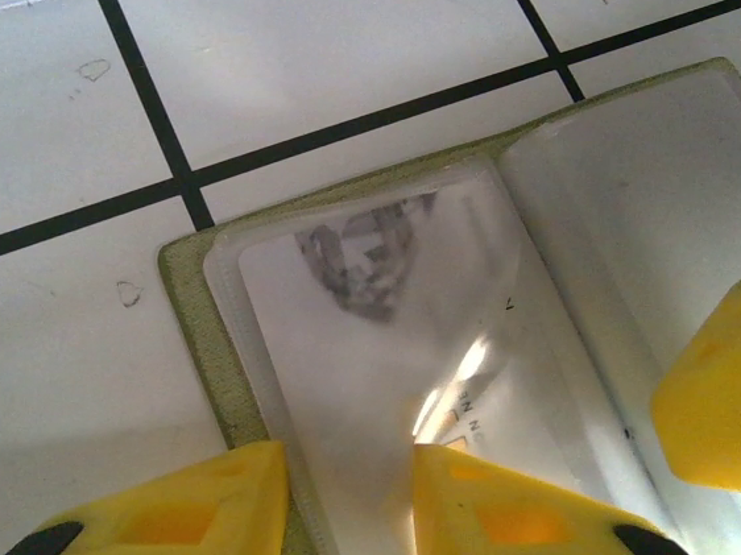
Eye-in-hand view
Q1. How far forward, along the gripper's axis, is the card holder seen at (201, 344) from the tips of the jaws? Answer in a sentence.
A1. Along the gripper's pointing direction, the card holder seen at (201, 344) lies ahead of the fingertips by 1.4 cm.

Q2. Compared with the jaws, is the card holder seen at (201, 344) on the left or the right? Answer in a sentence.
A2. Aligning the TCP with the card holder seen at (201, 344) requires a shift to the left.

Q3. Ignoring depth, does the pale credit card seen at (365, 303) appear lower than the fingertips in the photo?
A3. No.

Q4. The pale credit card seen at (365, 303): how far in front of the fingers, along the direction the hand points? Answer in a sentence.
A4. Along where the gripper points, the separation between its tips and the pale credit card seen at (365, 303) is 2.0 cm.

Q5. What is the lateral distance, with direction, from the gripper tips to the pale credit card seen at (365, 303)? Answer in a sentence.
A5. For the fingers to line up with the pale credit card seen at (365, 303), the hand should shift 0.4 cm to the right.

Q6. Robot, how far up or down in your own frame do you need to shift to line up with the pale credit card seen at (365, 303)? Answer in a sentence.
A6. In the tool frame, the pale credit card seen at (365, 303)'s up/down displacement from the approach line is 2.4 cm up.

